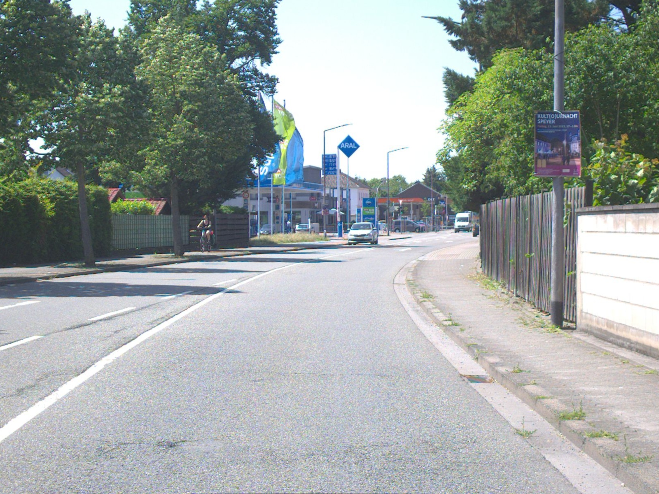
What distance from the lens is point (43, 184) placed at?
1810 inches

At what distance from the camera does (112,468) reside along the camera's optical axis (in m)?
8.62

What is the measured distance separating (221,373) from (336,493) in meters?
6.17

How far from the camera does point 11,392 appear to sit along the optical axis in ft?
40.5

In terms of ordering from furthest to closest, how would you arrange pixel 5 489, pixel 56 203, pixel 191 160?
1. pixel 191 160
2. pixel 56 203
3. pixel 5 489

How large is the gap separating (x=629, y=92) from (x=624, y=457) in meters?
15.3

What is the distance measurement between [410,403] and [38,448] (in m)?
3.74

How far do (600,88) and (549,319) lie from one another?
4779 mm

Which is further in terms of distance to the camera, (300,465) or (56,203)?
(56,203)

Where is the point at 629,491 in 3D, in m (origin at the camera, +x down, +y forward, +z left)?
(1.40, 8.15, -1.72)

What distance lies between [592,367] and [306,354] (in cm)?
356

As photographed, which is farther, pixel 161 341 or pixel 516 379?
pixel 161 341

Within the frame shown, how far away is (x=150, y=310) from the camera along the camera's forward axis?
23512 mm

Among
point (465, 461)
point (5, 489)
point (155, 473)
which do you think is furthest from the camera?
point (465, 461)

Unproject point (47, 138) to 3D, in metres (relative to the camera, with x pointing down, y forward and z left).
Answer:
(-3.41, 44.39, 8.91)

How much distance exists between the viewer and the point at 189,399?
39.6ft

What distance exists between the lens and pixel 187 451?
932 centimetres

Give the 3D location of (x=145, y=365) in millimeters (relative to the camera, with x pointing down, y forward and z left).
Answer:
(1229, 14714, 1926)

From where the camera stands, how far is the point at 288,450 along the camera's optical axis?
30.8ft

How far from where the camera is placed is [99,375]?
1373 cm

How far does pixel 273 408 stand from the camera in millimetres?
11447

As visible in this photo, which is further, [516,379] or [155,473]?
[516,379]

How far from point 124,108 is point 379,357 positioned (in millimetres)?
26901
